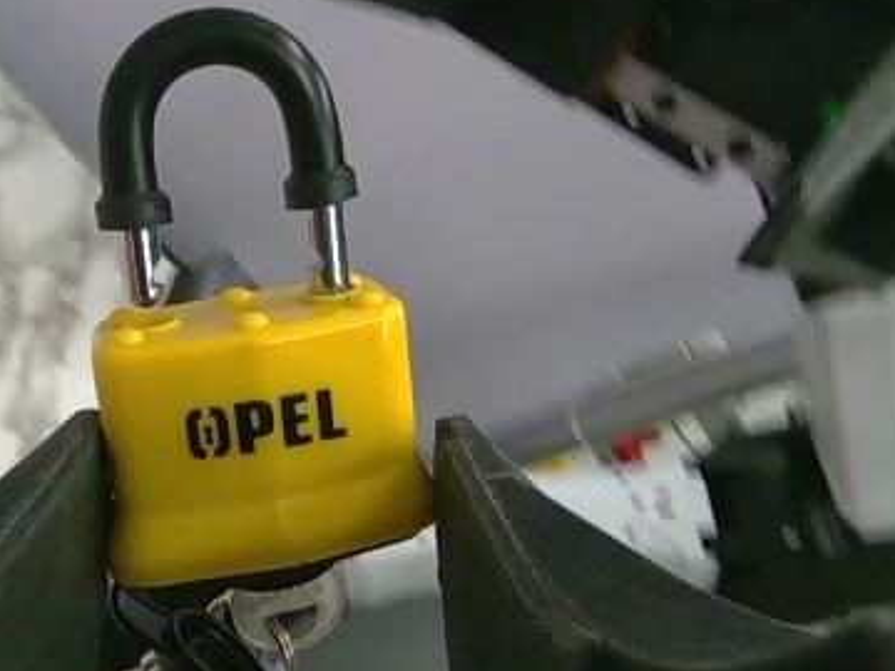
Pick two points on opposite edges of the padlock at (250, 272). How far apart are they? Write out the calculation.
Actual size ≈ 7.6 cm
Edge pixels: (229, 10), (274, 570)
Size in pixels = √((274 - 229)² + (570 - 10)²) = 562 px
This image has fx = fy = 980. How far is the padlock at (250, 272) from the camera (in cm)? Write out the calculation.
Distance from the camera = focal length × actual size / size in pixels = 980 × 7.6 / 562 = 13.3 cm
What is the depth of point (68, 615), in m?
0.11
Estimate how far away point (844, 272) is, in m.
0.20
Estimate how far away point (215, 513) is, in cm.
13.3
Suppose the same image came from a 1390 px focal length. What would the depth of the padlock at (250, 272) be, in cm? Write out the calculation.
Distance from the camera = focal length × actual size / size in pixels = 1390 × 7.6 / 562 = 18.8 cm
